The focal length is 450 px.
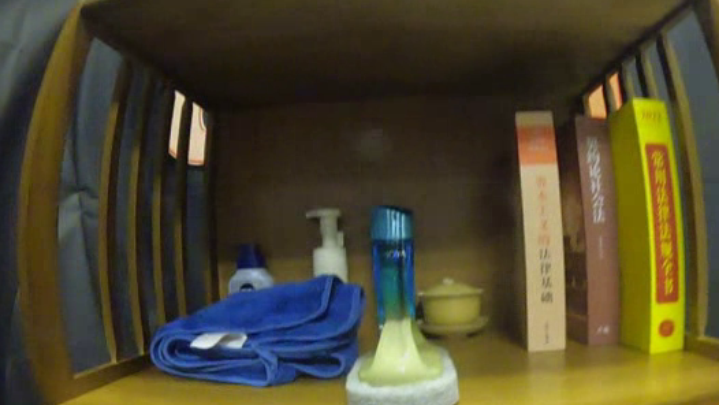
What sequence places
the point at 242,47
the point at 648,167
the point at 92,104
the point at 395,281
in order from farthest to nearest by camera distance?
the point at 92,104 > the point at 395,281 > the point at 242,47 > the point at 648,167

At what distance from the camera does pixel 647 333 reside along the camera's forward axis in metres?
0.332

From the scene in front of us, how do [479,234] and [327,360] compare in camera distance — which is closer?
[327,360]

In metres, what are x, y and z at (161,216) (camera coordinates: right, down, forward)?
(-0.236, 0.010, 0.497)

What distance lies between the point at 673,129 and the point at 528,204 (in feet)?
0.579

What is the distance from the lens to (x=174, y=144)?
54.6 cm

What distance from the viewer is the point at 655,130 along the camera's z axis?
0.359 metres

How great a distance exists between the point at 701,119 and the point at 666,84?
0.640m

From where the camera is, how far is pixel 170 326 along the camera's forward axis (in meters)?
0.384

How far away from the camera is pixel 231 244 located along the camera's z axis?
0.635 metres

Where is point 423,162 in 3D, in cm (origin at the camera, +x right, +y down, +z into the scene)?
(8.7, -6.6, 62.4)

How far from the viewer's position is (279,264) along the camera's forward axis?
62.1 centimetres

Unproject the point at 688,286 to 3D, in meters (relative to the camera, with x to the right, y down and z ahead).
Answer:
(0.296, 0.077, 0.320)

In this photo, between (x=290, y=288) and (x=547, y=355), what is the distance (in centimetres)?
26.5

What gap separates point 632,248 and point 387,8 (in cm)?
35.8

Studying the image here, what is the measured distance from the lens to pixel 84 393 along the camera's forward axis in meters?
0.301

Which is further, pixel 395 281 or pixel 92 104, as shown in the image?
pixel 92 104

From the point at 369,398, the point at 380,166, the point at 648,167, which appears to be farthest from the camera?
the point at 380,166

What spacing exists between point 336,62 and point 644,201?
38.6cm

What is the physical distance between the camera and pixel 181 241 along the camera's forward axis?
0.533m

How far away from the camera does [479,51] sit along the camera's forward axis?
1.602ft

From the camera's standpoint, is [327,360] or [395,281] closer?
[327,360]

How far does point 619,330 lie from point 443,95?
1.422 feet
